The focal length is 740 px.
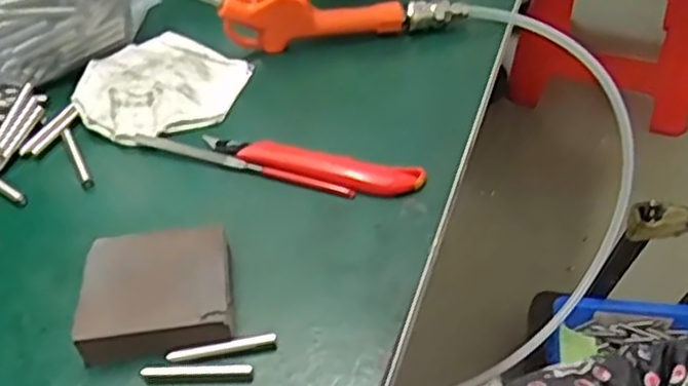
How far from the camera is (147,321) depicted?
1.271 feet

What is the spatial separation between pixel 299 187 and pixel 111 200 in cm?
12.4

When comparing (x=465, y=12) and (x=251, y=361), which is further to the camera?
(x=465, y=12)

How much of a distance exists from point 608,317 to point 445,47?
64.7 cm

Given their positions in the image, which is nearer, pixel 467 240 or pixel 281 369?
pixel 281 369

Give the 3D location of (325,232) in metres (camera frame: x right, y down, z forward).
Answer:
(-0.012, 0.025, 0.460)

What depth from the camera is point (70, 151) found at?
0.52m

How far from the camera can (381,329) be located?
1.341ft

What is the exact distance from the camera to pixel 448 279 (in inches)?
56.59

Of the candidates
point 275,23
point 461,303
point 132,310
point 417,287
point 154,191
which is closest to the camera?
point 132,310

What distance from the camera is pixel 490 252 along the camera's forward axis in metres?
1.43

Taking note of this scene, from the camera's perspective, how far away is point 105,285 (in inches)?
15.93

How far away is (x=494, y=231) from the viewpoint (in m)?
1.44

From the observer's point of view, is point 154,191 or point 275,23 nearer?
point 154,191

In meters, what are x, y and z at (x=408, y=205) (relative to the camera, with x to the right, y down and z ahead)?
(0.041, 0.008, 0.470)

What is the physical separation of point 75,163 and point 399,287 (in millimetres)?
243

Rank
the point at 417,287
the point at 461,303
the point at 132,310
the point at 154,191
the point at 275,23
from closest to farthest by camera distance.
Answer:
the point at 132,310 < the point at 417,287 < the point at 154,191 < the point at 275,23 < the point at 461,303

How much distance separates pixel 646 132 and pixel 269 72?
1.42 metres

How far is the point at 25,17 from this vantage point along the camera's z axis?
20.65 inches

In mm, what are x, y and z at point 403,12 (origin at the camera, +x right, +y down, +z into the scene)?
(47, -142, 581)

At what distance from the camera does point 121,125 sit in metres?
0.52

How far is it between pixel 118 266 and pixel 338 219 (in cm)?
13.7

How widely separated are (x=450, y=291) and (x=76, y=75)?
100.3cm
